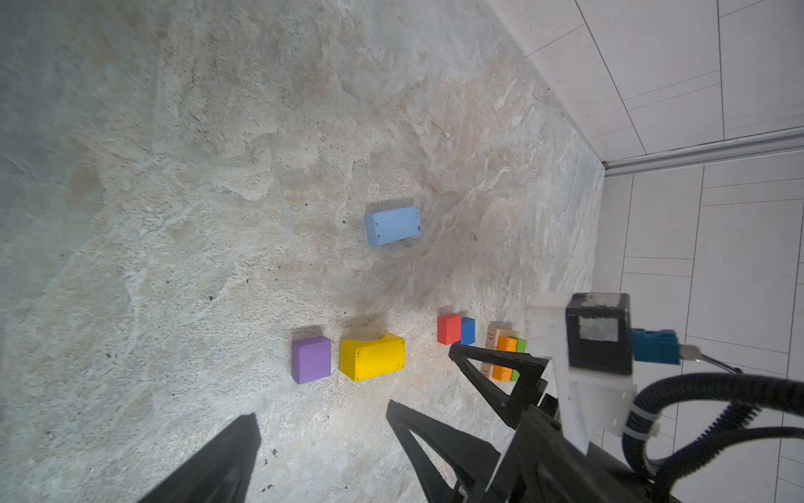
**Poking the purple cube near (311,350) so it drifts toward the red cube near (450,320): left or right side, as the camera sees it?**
left

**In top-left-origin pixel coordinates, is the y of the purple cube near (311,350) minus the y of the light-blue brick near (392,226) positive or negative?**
positive

